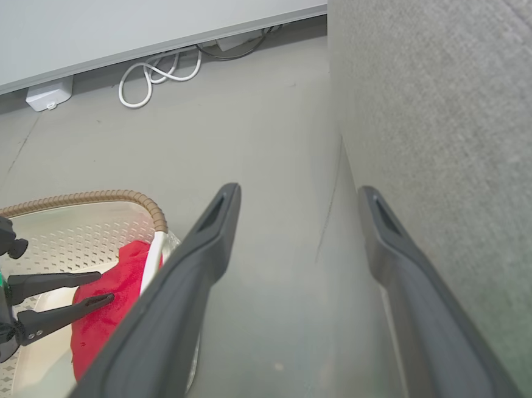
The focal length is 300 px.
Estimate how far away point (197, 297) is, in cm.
7.2
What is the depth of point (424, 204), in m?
0.128
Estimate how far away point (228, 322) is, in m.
0.372
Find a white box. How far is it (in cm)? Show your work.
Location: (49, 95)
Edges: (26, 102), (71, 89)
Size in pixels = sqrt((71 - 26)^2 + (102 - 89)^2) = 47 px
Physical size: about 10.0 cm
Depth = focal length * physical size / size in pixels = 300 * 10.0 / 47 = 63.8 cm
